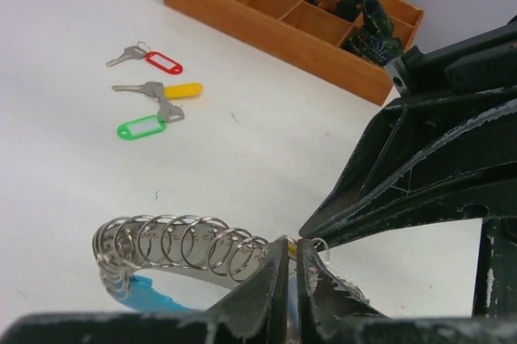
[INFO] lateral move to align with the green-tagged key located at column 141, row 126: Left 6.0 in
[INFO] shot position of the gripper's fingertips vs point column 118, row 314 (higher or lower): Higher
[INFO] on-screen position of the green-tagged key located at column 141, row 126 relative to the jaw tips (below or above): Above
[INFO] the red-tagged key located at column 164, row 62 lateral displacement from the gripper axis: Left 6.1 in
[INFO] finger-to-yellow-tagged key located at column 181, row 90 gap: 12.4 in
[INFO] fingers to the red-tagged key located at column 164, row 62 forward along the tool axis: 12.7 in
